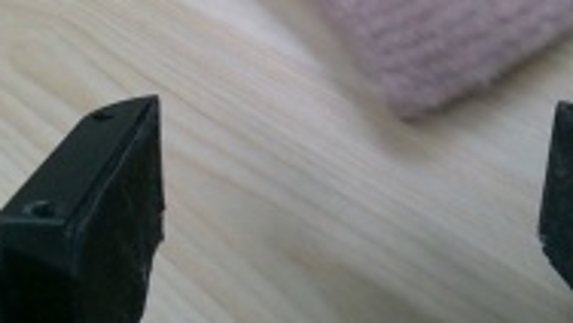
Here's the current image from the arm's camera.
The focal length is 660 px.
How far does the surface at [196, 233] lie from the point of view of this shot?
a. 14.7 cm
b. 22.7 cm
a.

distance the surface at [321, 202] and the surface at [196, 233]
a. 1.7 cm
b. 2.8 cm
b.

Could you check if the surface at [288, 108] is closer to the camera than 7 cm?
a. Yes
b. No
b.

